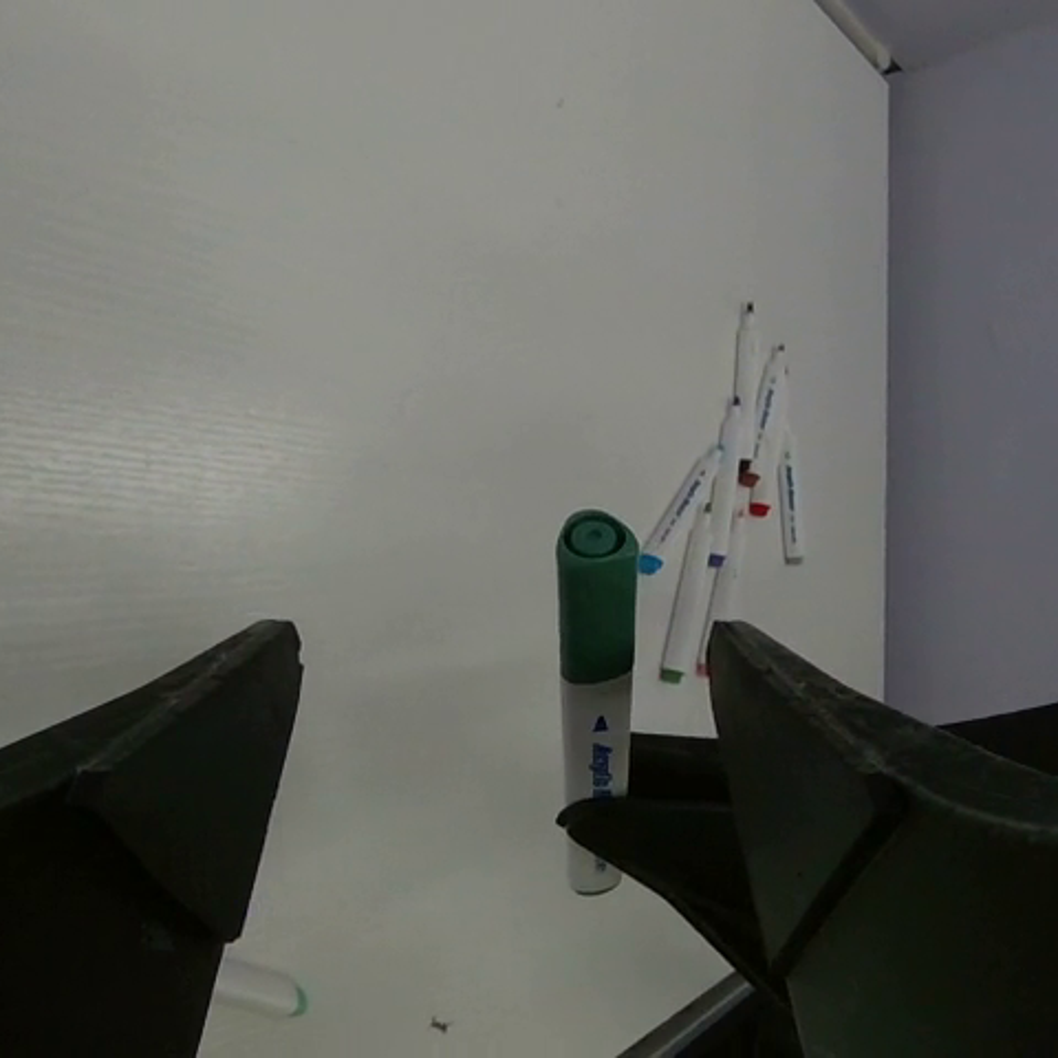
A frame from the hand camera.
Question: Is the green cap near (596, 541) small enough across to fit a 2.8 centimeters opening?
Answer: Yes

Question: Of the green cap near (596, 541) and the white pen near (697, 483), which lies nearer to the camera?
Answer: The green cap

